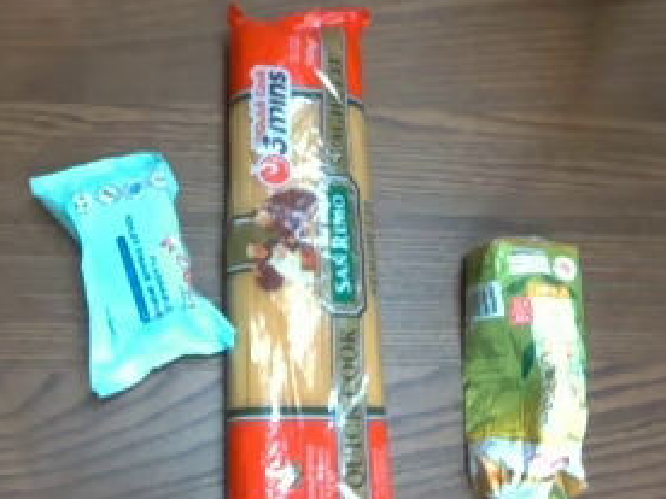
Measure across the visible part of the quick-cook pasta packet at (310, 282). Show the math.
Real size ~ 8.1 cm
Edge pixels: (228, 284), (375, 282)
Size in the image = sqrt((375 - 228)**2 + (284 - 282)**2) = 147 px
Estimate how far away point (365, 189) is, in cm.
45.7
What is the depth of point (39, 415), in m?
0.409
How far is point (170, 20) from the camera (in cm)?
51.4
